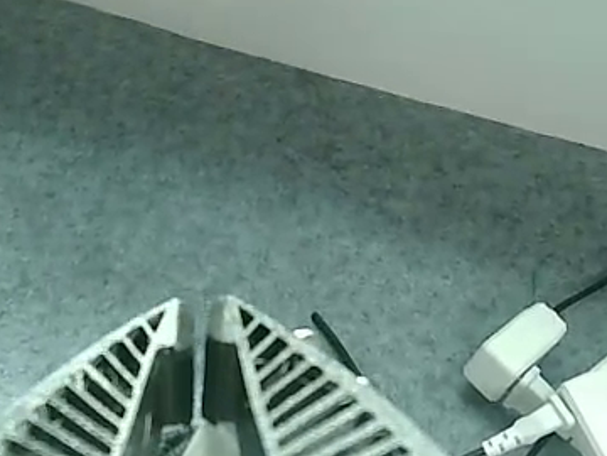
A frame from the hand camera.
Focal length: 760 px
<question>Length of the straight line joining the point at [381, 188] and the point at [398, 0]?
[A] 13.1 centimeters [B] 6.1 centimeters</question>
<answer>[A]</answer>
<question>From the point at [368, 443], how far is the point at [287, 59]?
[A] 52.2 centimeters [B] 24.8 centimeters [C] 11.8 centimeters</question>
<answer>[A]</answer>
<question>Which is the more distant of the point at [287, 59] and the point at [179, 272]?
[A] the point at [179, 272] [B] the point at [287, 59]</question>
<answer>[B]</answer>
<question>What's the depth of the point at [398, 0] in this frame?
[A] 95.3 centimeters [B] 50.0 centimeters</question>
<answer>[B]</answer>
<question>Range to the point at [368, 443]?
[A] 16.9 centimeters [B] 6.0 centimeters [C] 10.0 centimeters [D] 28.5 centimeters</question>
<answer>[C]</answer>
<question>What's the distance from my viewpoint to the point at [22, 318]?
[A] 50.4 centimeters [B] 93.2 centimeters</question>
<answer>[A]</answer>
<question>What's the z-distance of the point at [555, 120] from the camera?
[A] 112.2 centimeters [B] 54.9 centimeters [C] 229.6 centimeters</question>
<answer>[B]</answer>
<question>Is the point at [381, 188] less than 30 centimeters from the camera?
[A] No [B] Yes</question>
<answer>[A]</answer>
